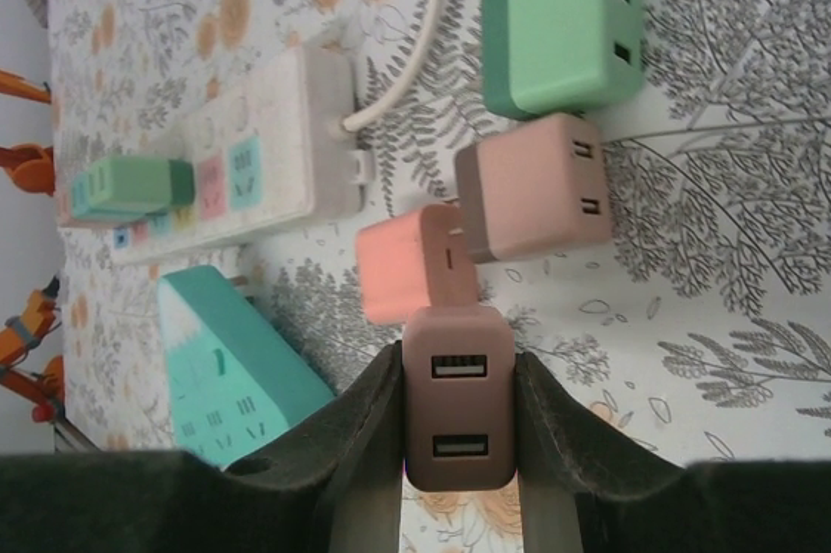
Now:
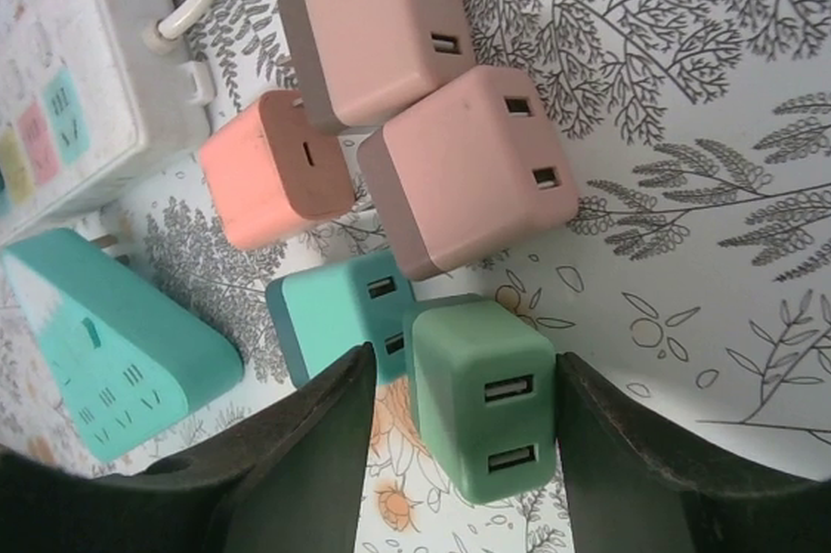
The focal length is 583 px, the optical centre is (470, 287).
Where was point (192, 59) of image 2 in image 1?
[360, 148]
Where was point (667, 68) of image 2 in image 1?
[772, 260]
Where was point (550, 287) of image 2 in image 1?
[641, 413]
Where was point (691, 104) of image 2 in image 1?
[788, 292]
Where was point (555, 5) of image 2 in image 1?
[684, 189]
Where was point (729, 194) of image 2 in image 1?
[811, 372]
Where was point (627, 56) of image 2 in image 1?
[739, 243]
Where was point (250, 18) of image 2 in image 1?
[416, 135]
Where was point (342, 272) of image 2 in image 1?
hidden
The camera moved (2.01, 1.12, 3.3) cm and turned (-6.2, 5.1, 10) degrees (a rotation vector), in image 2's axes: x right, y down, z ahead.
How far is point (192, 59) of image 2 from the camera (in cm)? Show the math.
Same point in image 1: (360, 148)
Lens distortion: small
Corrected for the turn = (360, 148) rotated by (6.2, -5.1, -10) degrees = (271, 103)
Parallax in x = 271 − 192 = 79 px
Pixels from centre = 271 − 470 = -199 px
Depth = (focal length × move right − pixels from centre × move ahead) / parallax = (583 × 2.01 − (-199) × 3.3) / 79 = (1171.83 − (-656.7)) / 79 = 1828.53 / 79 = 23.1 cm
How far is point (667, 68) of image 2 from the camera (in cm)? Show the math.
Same point in image 1: (772, 260)
Lens distortion: small
Corrected for the turn = (772, 260) rotated by (6.2, -5.1, -10) degrees = (699, 152)
Parallax in y = 152 − 68 = 84 px
Pixels from centre = 152 − 287 = -135 px
Depth = (focal length × move down − pixels from centre × move ahead) / parallax = (583 × 1.12 − (-135) × 3.3) / 84 = (652.96 − (-445.5)) / 84 = 1098.46 / 84 = 13.1 cm
